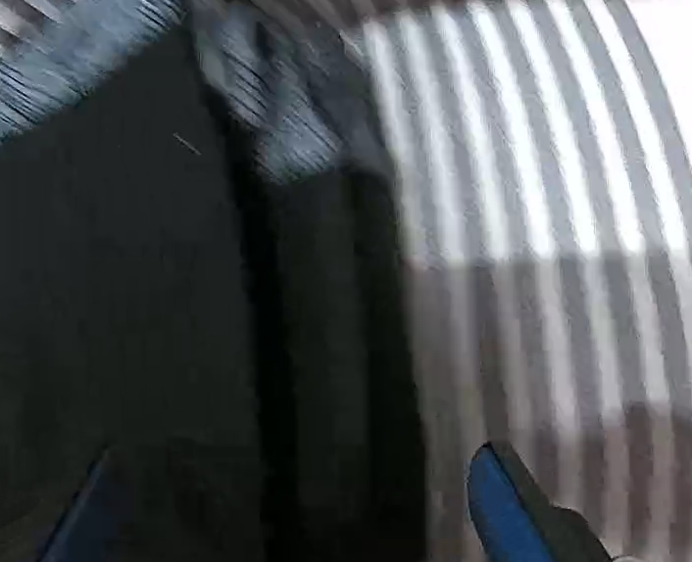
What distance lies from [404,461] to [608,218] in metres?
0.092

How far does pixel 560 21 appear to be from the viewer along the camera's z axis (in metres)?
0.179

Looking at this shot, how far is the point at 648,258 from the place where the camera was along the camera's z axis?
15.8 centimetres

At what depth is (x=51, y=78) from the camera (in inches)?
7.74

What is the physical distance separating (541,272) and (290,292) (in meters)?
0.072

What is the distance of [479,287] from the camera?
0.580 feet

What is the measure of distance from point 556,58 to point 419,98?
4.8 cm

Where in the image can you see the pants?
(131,355)

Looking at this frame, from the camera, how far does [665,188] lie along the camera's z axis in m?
0.159

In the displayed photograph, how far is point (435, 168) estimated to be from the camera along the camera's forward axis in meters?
0.188

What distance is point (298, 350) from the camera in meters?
0.157

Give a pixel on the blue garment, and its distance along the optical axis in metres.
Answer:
(82, 52), 0.189 metres

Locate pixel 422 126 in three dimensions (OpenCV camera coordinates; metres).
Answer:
(0.025, -0.050, 0.192)

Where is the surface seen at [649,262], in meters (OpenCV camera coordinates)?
(0.087, -0.006, 0.158)

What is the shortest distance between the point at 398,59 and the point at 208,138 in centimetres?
7.5

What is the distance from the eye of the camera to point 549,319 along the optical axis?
16.7 cm
